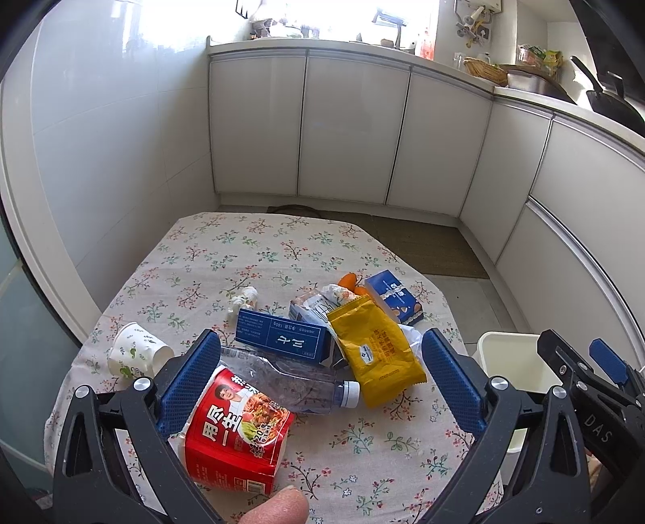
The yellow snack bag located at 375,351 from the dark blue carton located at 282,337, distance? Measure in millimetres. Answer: 108
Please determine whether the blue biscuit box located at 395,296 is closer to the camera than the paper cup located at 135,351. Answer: nope
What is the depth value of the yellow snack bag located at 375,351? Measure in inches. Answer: 10.8
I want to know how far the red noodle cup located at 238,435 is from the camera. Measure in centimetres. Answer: 15.9
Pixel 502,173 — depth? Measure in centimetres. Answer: 74.7
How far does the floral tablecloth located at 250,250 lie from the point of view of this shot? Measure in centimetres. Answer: 46.1
